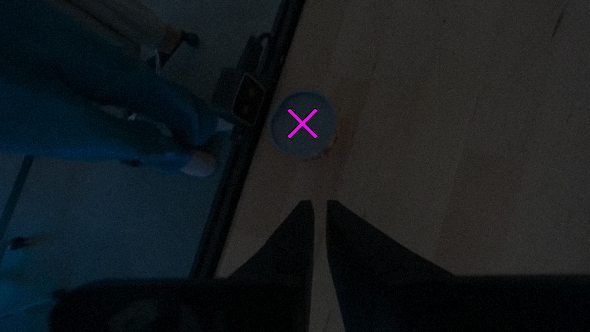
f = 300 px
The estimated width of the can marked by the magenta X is 2.5 in.
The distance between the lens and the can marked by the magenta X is 10.9 in.
